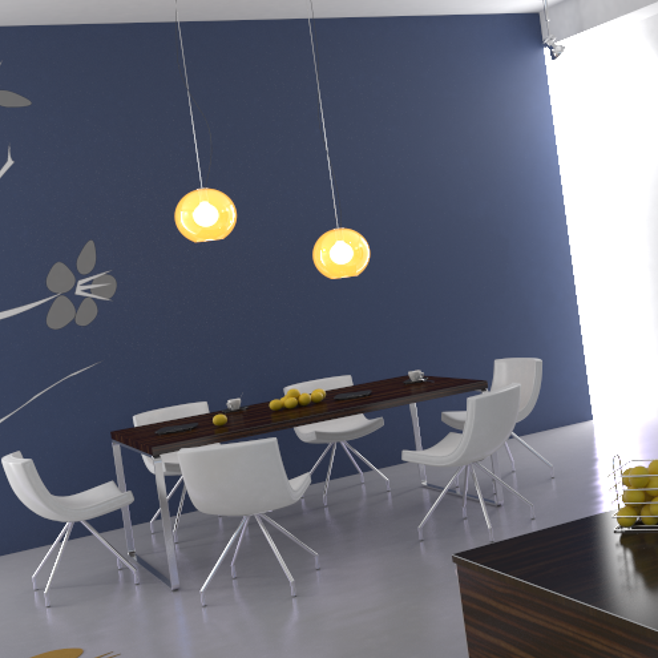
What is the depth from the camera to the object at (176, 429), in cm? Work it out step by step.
Edge pixels: (155, 432), (198, 424)
True size across the view ≈ 25.4 cm
Size in the image = √((198 − 155)² + (432 − 424)²) = 44 px
Focal length ≈ 1180 px
Distance from the camera = focal length × true size / size in the image = 1180 × 25.4 / 44 = 681.2 cm
